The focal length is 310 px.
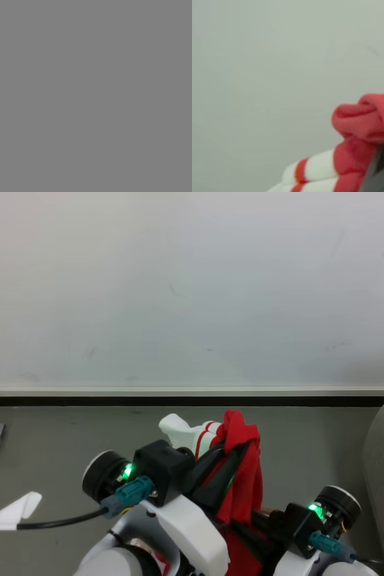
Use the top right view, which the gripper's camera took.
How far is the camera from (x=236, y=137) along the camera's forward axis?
718 mm

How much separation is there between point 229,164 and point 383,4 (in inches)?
19.55

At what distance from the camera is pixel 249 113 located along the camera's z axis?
708 mm

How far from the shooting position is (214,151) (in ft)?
2.351

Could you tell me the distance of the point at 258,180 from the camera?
2.541 feet

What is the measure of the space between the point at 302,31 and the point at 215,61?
17.3 centimetres

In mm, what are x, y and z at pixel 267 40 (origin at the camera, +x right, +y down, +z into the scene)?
(-37, -110, 663)

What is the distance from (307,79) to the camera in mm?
718

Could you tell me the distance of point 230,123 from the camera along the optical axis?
2.311 feet

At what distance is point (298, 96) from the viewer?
28.59 inches

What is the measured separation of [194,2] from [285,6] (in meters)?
0.153

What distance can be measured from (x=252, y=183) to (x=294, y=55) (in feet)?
1.022

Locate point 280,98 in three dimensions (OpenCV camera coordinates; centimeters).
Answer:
(-1.2, 0.5, 71.5)

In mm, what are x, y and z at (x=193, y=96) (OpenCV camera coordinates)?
(-165, 1, 663)

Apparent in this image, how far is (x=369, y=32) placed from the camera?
71.8cm

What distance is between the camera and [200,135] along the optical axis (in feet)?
2.276

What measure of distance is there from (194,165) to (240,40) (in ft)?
0.885
